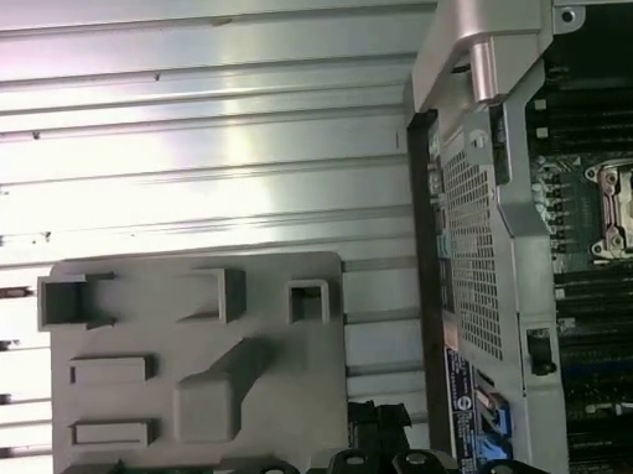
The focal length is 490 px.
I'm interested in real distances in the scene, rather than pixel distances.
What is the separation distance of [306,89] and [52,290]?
0.23 metres

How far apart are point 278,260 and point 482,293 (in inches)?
6.52

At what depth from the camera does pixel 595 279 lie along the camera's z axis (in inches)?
13.61

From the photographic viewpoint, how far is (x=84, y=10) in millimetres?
389

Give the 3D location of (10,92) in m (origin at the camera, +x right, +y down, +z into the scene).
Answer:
(-0.236, -0.112, 0.390)

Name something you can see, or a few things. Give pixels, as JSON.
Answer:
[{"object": "grey holder tray", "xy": [200, 368]}]

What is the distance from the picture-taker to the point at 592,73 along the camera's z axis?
0.33 metres

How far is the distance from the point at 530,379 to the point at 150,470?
292 millimetres

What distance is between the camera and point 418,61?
0.30 m

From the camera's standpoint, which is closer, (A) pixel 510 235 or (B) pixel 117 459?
(A) pixel 510 235

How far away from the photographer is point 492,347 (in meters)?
0.24

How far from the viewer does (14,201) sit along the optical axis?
15.20 inches

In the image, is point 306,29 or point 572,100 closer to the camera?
point 572,100

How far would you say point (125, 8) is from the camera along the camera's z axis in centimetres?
38.8

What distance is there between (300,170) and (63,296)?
192 millimetres

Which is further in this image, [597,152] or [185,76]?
[185,76]

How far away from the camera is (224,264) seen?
0.37 m

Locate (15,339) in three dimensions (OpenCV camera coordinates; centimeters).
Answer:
(-22.9, 7.8, 38.4)
